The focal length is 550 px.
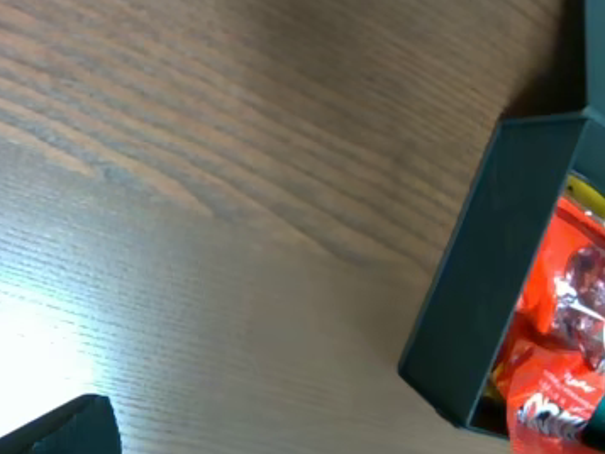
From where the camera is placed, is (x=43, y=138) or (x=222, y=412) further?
(x=222, y=412)

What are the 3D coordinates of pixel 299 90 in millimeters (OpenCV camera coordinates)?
(-1, -79, 323)

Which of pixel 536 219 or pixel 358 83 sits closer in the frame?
pixel 536 219

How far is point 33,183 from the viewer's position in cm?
29.7

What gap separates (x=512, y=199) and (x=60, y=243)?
252 mm

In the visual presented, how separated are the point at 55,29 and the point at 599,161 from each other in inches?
12.56

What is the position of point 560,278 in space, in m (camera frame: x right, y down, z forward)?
(0.150, 0.030, 0.305)

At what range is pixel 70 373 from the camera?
31.2 cm

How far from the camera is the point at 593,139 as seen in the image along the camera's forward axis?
0.989 ft

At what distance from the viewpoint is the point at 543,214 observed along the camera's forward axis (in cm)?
28.6

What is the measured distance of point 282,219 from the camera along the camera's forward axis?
1.081ft

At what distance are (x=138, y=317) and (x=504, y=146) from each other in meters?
0.244

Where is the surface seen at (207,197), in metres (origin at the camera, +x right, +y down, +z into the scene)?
(-0.052, -0.017, 0.318)

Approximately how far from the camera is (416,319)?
1.178ft

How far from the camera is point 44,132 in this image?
0.295 metres

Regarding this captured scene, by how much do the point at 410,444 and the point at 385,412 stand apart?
33 mm

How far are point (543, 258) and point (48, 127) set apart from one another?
0.276 m

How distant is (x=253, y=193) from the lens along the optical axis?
32.3 centimetres

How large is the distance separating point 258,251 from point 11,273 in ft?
0.417

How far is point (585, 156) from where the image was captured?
1.085 feet

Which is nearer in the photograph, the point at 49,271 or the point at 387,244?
the point at 49,271
